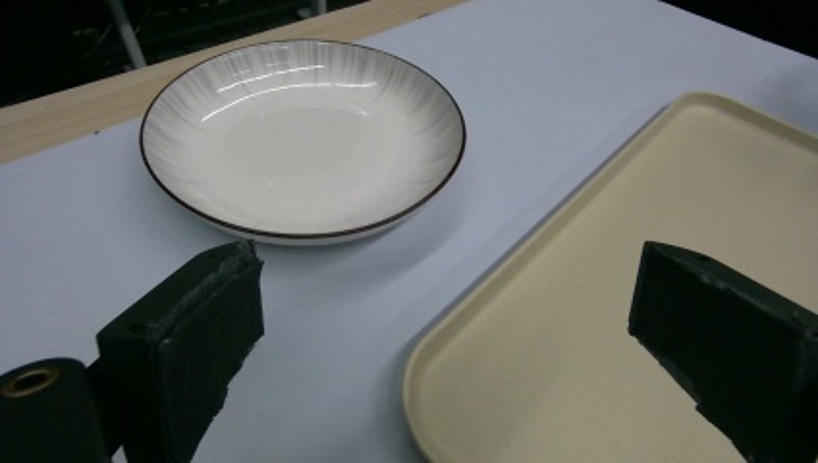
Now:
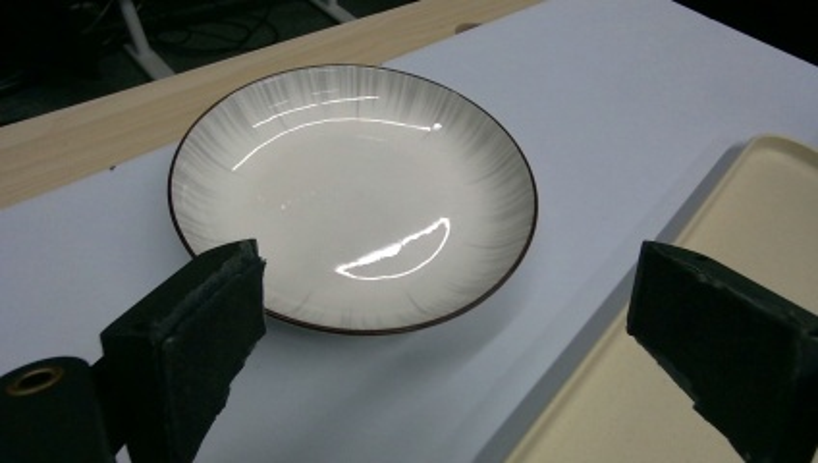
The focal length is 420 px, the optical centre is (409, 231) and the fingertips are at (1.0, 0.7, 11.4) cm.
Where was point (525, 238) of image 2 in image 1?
[450, 167]
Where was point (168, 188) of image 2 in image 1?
[141, 133]
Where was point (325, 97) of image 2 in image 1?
[285, 67]
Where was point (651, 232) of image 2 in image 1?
[583, 171]
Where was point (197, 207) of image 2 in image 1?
[169, 154]
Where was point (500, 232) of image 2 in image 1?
[434, 169]
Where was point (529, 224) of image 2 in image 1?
[455, 159]
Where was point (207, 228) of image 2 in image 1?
[177, 170]
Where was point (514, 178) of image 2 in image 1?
[449, 125]
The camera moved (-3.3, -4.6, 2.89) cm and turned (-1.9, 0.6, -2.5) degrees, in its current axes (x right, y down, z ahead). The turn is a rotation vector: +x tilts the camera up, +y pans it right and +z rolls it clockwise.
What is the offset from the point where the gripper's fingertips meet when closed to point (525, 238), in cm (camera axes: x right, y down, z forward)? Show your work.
In image 1: (450, 167)
Lens distortion: small
With the camera's turn undone = (450, 167) rotated by (1.9, -0.6, 2.5) degrees = (449, 155)
Disparity in y = 155 - 238 = -83 px
Pixels from centre = 155 - 231 = -76 px
Depth = (focal length * move down - pixels from centre * move ahead) / disparity = (420 * (-4.6) - (-76) * 2.89) / (-83) = (-1932 - (-219.64)) / (-83) = -1712.36 / (-83) = 20.6 cm
Right of the camera = (x - centre x) * depth / focal length = (525 - 409) * 20.6 / 420 = 5.7 cm
Down from the camera = (y - centre y) * depth / focal length = (238 - 231) * 20.6 / 420 = 0.3 cm
Offset = (right, down, depth) - fingertips = (5.7, 0.3, 20.6) - (1.0, 0.7, 11.4) = (4.7, -0.4, 9.2) cm
If I closed now, would that point be between the fingertips? no
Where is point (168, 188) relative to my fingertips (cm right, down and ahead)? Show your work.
In image 1: (141, 133)
Lens distortion: small
With the camera's turn undone = (141, 133) rotated by (1.9, -0.6, 2.5) degrees = (137, 106)
Disparity in y = 106 - 188 = -82 px
Pixels from centre = 106 - 231 = -125 px
Depth = (focal length * move down - pixels from centre * move ahead) / disparity = (420 * (-4.6) - (-125) * 2.89) / (-82) = (-1932 - (-361.25)) / (-82) = -1570.75 / (-82) = 19.2 cm
Right of the camera = (x - centre x) * depth / focal length = (168 - 409) * 19.2 / 420 = -11.0 cm
Down from the camera = (y - centre y) * depth / focal length = (188 - 231) * 19.2 / 420 = -2.0 cm
Offset = (right, down, depth) - fingertips = (-11.0, -2.0, 19.2) - (1.0, 0.7, 11.4) = (-12.0, -2.7, 7.8) cm
If I closed now, would that point be between the fingertips? no
